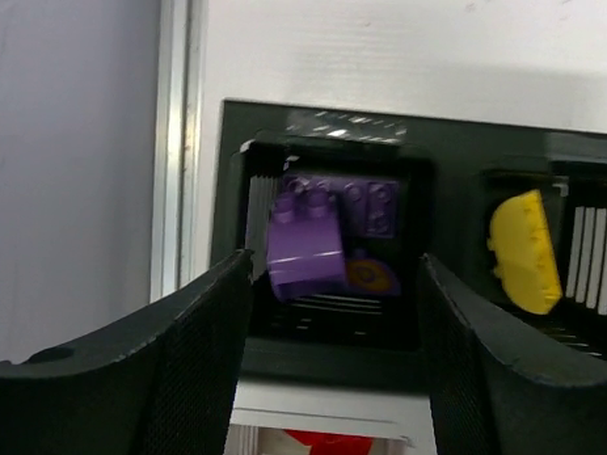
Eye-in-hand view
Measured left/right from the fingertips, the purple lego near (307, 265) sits 1.4 centimeters to the left.
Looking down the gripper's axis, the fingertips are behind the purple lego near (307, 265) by 3.8 centimeters.
